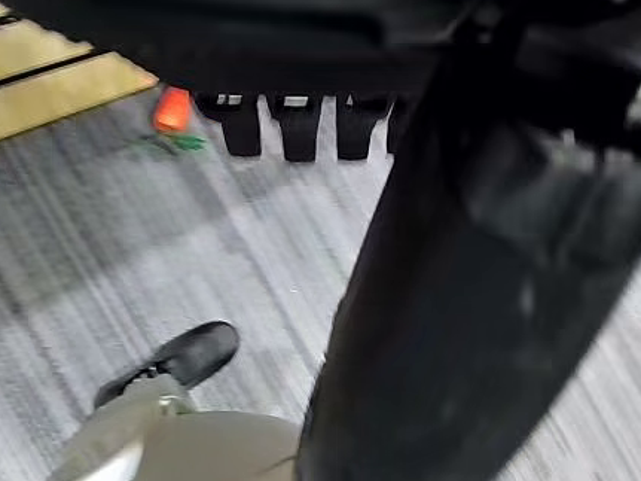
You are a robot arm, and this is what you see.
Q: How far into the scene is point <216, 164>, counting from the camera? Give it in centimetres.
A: 69.9 centimetres
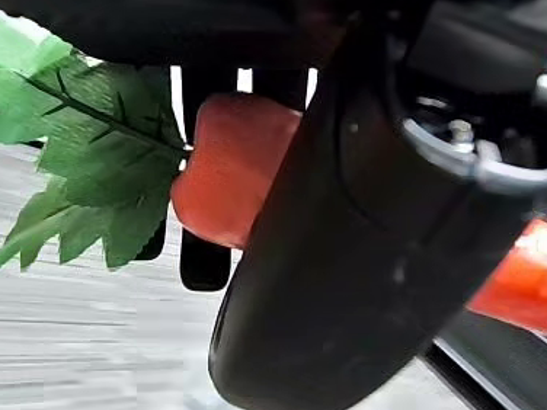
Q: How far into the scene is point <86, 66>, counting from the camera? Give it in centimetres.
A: 11.3 centimetres
